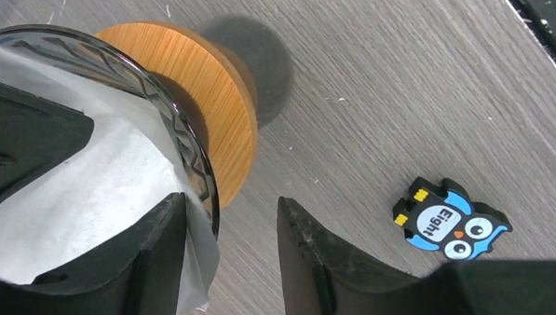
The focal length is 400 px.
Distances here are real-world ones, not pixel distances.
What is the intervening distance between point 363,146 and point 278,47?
3.90 inches

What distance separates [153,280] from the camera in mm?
86

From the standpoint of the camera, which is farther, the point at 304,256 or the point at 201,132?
the point at 201,132

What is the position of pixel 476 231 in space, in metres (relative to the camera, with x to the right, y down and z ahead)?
(0.142, 0.054, 0.306)

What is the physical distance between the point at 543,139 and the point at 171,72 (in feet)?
0.84

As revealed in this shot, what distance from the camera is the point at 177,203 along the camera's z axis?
0.13 m

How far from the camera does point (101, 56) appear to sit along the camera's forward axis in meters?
0.11

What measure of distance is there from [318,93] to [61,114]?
203mm

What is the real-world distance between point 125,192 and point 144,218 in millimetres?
43

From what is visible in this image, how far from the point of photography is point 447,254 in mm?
318

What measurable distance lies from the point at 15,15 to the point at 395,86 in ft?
1.07

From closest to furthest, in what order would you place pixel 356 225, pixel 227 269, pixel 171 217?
pixel 171 217 → pixel 356 225 → pixel 227 269

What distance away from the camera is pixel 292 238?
0.338ft

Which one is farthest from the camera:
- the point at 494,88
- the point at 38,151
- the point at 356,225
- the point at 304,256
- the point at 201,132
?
the point at 356,225

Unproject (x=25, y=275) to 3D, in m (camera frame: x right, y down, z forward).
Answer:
(-0.101, 0.047, 0.151)

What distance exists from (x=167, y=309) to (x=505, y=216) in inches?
11.24

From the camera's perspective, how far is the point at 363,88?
300mm

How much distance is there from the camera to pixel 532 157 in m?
0.30

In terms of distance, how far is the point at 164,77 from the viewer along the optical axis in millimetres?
167

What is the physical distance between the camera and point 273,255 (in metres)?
0.37

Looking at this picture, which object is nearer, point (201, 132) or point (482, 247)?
point (201, 132)

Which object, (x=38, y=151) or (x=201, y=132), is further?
(x=201, y=132)

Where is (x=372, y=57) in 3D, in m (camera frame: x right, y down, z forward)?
(0.065, -0.070, 0.290)
